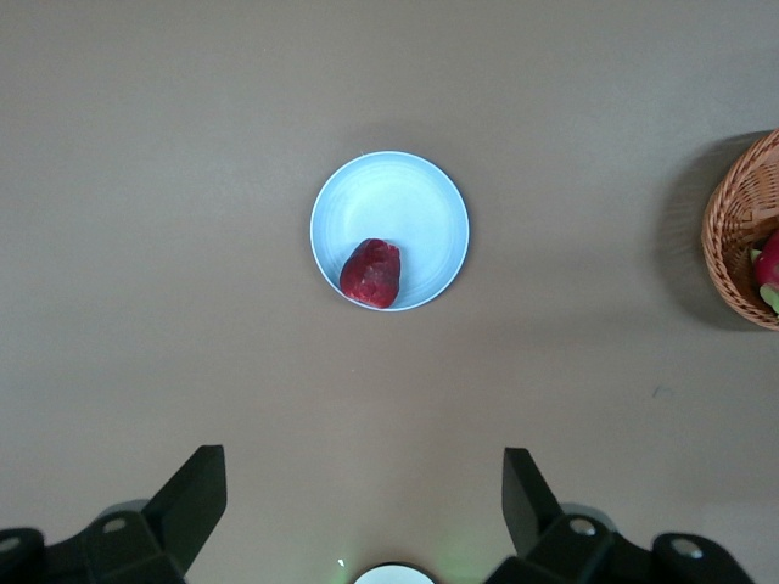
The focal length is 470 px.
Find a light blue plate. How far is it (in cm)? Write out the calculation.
Location: (393, 197)
Edges: (310, 231), (468, 231)
Apparent span = 468 - 310 = 158 px
True span ≈ 19.9 cm
Depth = focal length * true span / apparent span = 470 * 19.9 / 158 = 59.2 cm
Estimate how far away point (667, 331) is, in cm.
62.1
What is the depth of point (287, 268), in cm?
63.2
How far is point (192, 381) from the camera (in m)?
0.669
